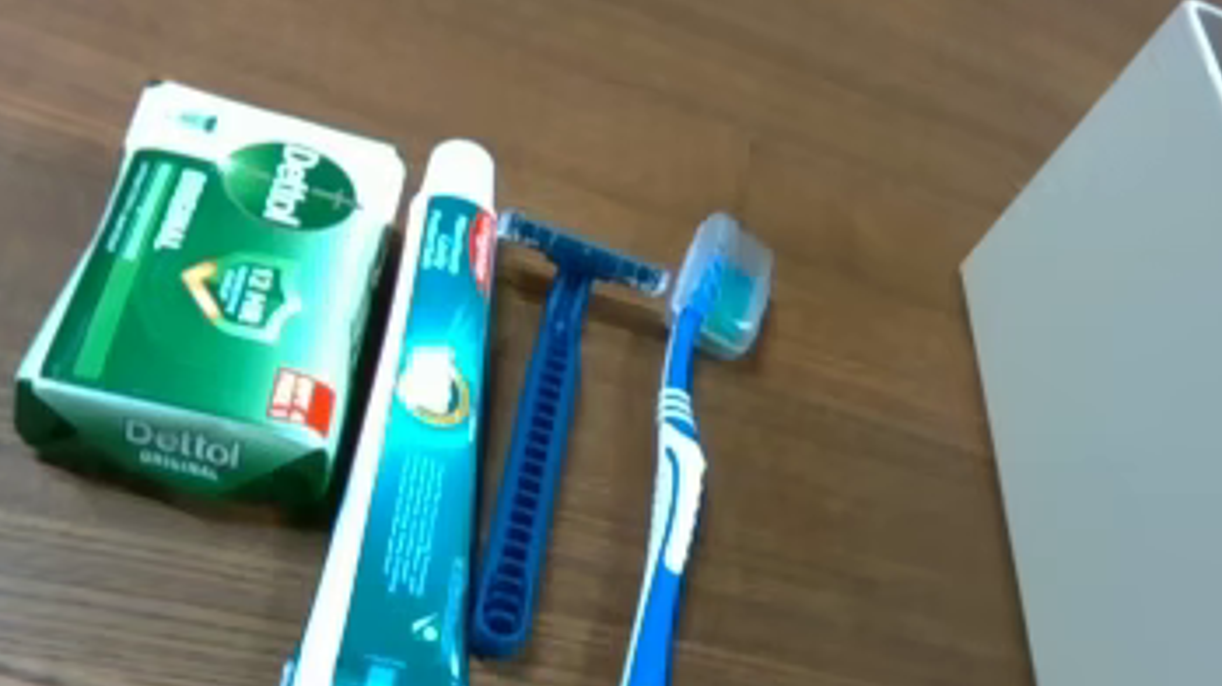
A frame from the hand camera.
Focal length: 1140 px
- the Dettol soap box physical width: 52 millimetres.
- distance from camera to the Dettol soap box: 205 millimetres.
